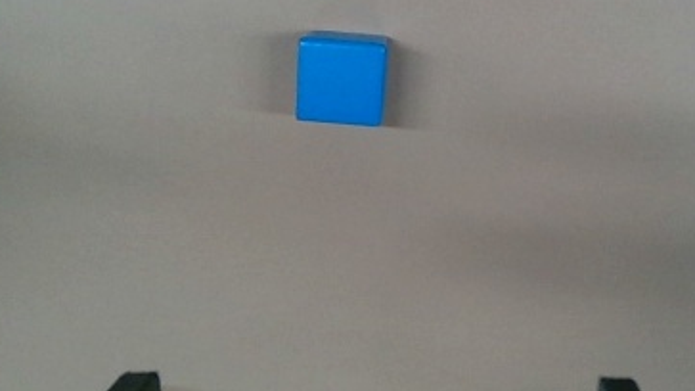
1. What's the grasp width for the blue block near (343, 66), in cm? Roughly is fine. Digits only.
5
